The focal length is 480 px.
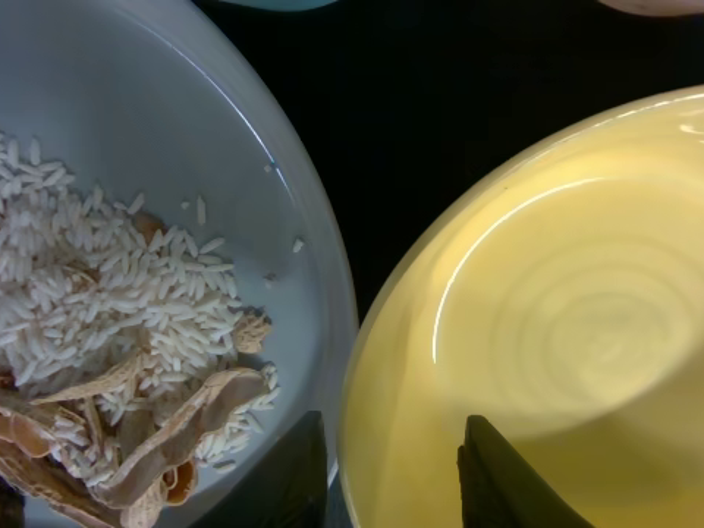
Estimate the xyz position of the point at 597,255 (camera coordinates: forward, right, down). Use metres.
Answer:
(0.108, 0.058, -0.002)

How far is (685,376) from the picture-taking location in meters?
0.12

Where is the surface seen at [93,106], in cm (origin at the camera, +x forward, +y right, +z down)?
(11.8, -6.2, -3.8)

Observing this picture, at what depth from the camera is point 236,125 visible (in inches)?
4.48

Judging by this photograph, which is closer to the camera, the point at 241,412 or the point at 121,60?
the point at 121,60

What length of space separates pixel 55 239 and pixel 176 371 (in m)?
0.04

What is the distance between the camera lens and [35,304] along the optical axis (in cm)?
12.2

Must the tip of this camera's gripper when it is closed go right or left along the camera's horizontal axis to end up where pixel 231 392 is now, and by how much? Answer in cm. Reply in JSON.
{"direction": "left", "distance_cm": 4.0}

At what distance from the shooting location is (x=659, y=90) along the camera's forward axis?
101 mm

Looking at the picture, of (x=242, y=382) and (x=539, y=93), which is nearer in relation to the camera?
(x=539, y=93)

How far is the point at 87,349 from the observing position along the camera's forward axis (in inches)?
4.85

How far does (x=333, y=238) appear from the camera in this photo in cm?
11.5

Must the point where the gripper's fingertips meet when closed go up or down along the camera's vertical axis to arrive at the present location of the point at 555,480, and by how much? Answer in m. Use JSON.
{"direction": "down", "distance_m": 0.024}

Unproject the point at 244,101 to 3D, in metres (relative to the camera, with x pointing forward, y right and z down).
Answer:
(0.109, -0.024, -0.037)

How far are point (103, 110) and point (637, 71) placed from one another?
12.4 cm

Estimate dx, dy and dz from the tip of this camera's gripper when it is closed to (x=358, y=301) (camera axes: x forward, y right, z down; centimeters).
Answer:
(3.1, -0.6, -2.5)

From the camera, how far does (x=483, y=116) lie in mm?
108

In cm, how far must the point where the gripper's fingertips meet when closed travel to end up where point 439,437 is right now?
3.0

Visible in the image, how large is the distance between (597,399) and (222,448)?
10.4cm

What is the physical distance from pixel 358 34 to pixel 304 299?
2.56 inches

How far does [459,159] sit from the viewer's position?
11.2 cm

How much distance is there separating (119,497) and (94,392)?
3.4cm

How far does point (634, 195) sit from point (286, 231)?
0.269 ft

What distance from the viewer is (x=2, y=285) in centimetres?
12.4
